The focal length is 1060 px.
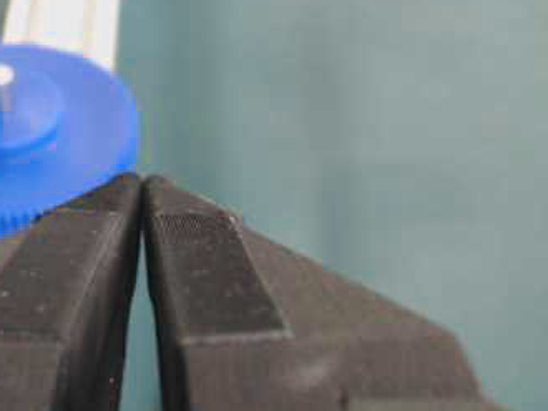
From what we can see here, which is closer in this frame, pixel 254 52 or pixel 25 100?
pixel 25 100

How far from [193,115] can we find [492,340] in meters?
0.196

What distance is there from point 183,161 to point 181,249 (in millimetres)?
415

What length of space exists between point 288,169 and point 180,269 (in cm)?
42.2

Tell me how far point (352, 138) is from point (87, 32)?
0.160m

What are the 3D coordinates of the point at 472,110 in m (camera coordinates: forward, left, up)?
(0.588, -0.108, 0.052)

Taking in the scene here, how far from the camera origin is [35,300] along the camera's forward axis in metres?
0.105

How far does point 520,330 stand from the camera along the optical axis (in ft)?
1.577

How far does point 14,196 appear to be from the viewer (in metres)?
0.434

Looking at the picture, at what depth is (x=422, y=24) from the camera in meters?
0.646

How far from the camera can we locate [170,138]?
1.799 ft

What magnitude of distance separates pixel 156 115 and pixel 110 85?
0.252ft

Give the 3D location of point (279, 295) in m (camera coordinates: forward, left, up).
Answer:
(0.109, -0.001, -0.009)

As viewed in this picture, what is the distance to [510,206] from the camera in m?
0.538

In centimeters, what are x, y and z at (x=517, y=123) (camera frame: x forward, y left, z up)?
(58.5, -13.1, 4.5)

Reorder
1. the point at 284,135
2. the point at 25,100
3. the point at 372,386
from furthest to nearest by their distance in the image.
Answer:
the point at 284,135, the point at 25,100, the point at 372,386

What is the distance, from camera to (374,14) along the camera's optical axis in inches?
25.59

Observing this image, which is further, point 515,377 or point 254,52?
point 254,52

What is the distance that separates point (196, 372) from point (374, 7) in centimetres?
57.9

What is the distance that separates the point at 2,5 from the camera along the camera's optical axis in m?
0.622

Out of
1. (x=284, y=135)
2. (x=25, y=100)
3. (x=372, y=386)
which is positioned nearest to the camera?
(x=372, y=386)

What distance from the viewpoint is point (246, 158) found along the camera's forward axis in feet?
1.782
